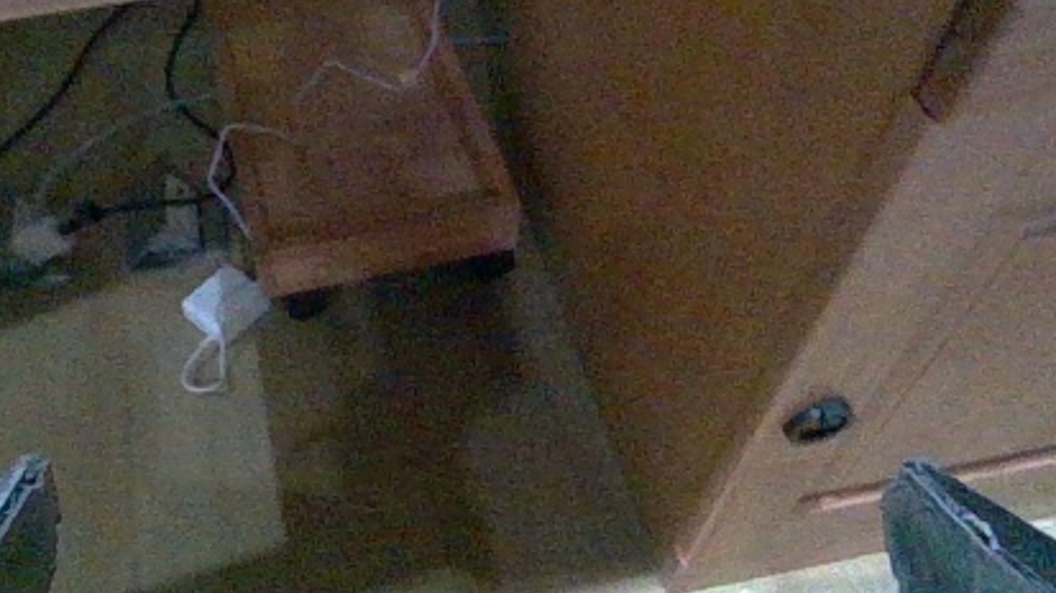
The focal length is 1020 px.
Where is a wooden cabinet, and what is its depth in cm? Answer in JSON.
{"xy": [891, 157], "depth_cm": 43.3}
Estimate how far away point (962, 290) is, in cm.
50.4
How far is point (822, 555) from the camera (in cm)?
77.4
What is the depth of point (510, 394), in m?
0.94
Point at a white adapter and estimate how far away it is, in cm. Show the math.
Location: (221, 315)
Endpoints: (182, 382), (245, 273)
Size in the image = sqrt((245 - 182)^2 + (382 - 273)^2) = 126 px
Physical size: about 12.6 cm
Distance = focal length * physical size / size in the image = 1020 * 12.6 / 126 = 102.0 cm
